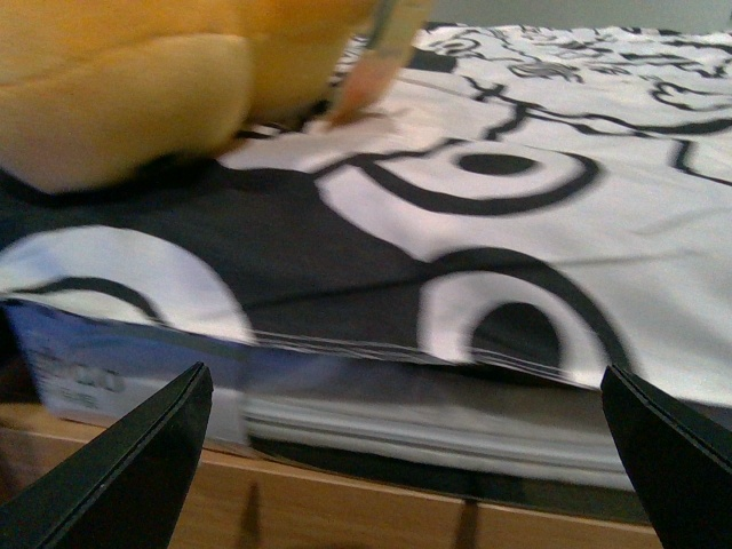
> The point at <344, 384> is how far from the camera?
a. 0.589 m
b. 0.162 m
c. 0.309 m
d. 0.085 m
b
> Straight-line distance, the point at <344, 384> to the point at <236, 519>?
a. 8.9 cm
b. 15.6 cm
a
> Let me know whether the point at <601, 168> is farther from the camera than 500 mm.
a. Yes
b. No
b
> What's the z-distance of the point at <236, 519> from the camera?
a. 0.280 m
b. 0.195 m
b
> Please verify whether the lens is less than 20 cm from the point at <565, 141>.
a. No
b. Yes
a
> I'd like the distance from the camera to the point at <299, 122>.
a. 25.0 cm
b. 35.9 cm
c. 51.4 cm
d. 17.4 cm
a
